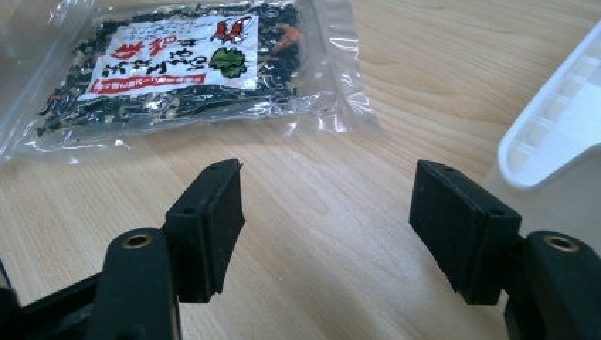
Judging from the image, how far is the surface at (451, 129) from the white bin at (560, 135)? 60 millimeters
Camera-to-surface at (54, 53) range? 255 millimeters
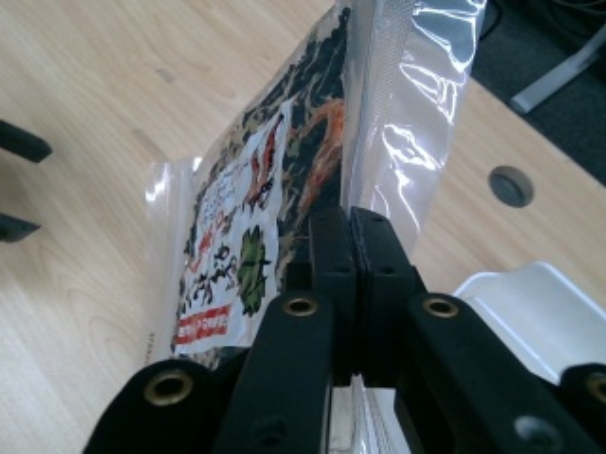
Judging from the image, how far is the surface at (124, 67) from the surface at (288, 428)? 447 millimeters
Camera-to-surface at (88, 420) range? 285 millimeters
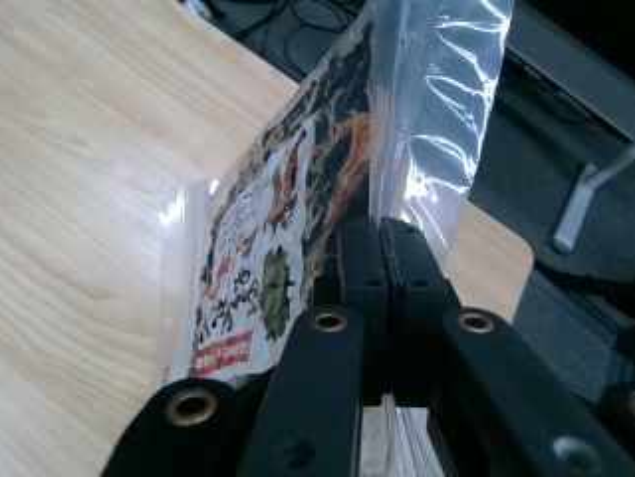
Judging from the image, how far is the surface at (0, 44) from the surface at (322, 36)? 1266 millimeters
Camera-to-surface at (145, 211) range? 413 millimeters
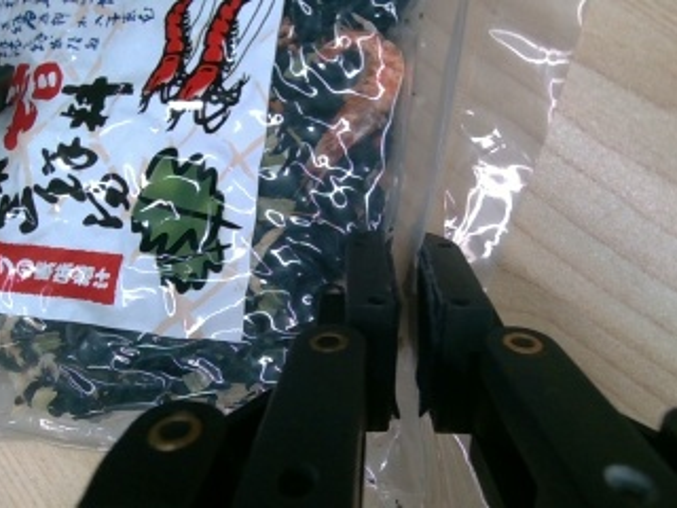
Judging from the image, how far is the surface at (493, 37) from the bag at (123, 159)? 101 millimeters
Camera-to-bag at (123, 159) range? 120 millimeters
